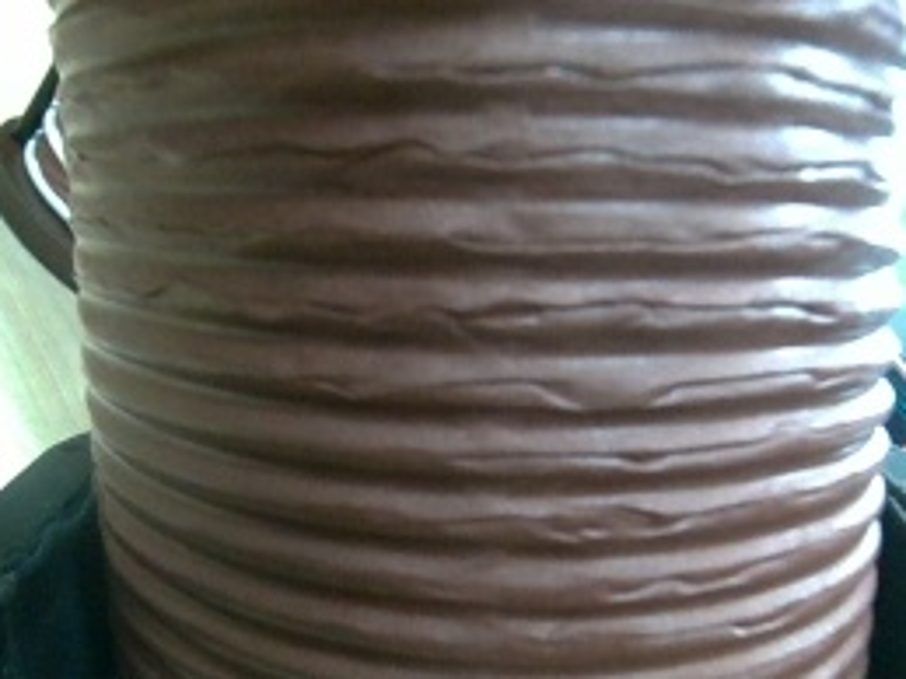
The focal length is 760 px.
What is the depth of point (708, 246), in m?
0.05
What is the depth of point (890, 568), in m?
0.07
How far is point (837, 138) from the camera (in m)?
0.05
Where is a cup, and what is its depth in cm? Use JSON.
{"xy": [484, 435], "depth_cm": 5.0}
